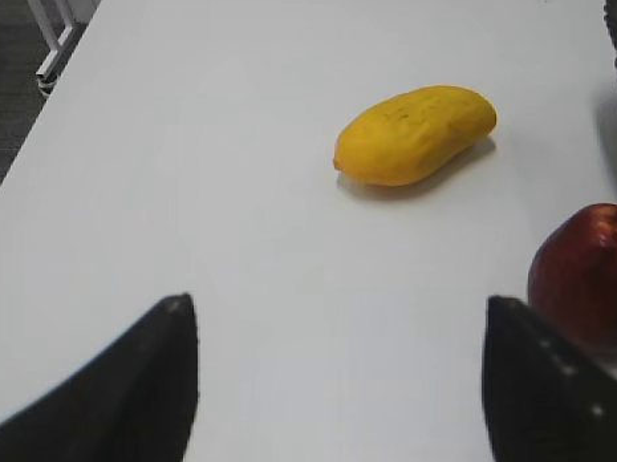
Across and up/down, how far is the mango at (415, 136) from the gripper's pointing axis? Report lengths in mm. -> 55 mm to the right, 60 mm down.
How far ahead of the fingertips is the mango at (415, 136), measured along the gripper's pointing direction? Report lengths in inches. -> Roughly 12.5 in.
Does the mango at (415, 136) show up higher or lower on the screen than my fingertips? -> Higher.
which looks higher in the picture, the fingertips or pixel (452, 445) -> The fingertips.
